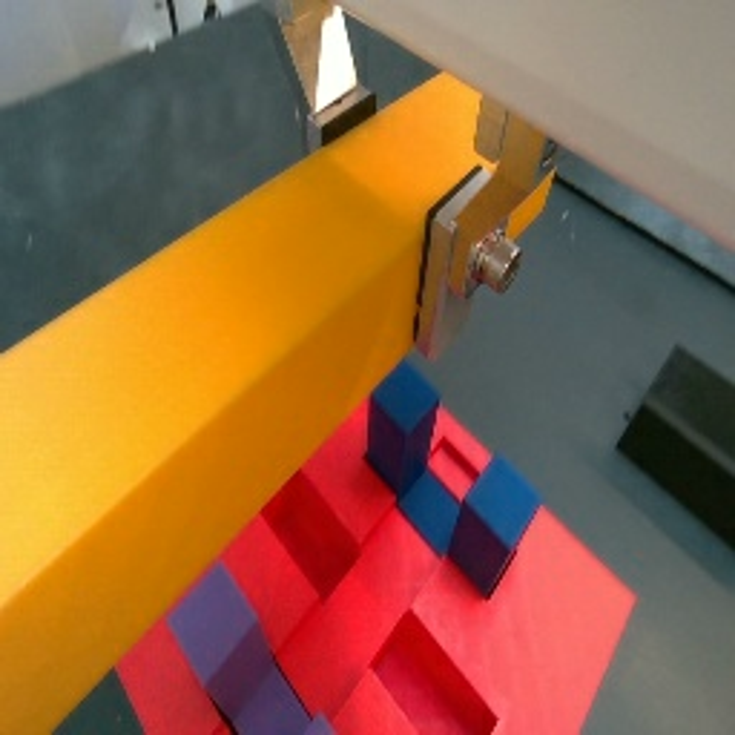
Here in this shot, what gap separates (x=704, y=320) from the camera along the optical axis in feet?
1.492

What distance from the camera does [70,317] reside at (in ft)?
0.299

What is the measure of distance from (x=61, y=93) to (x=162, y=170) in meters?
0.076

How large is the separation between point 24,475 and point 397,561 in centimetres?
23.6

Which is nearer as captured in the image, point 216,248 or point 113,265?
point 216,248

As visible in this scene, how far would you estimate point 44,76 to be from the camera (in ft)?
2.253

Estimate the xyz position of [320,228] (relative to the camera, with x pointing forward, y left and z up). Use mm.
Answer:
(109, 9, 26)

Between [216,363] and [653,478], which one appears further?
[653,478]

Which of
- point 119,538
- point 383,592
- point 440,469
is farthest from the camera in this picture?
point 440,469

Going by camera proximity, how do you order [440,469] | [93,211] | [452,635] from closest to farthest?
[452,635]
[440,469]
[93,211]

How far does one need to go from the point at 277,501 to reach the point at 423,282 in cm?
22.8

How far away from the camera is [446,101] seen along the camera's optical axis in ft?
0.469

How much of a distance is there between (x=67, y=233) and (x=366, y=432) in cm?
25.2

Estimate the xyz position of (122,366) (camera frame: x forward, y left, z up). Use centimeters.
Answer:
(8.6, 4.6, 0.1)

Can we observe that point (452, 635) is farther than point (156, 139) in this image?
No

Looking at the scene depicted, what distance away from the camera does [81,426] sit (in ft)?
0.261

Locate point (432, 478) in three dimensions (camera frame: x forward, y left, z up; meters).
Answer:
(0.309, -0.050, -0.055)

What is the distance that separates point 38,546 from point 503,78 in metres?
0.088

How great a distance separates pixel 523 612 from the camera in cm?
25.9

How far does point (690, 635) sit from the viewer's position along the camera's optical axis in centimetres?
30.6

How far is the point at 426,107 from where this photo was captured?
14.1cm

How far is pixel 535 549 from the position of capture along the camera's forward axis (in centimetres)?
27.8

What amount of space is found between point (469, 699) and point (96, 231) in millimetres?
358
